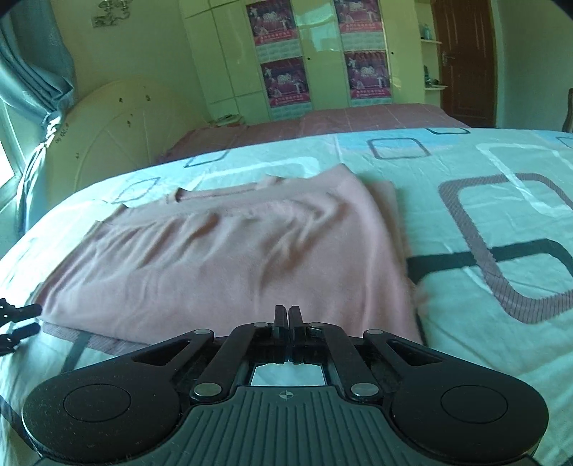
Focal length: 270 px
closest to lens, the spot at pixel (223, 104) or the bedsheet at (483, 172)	The bedsheet at (483, 172)
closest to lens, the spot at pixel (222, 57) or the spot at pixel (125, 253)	The spot at pixel (125, 253)
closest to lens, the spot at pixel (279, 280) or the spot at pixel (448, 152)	The spot at pixel (279, 280)
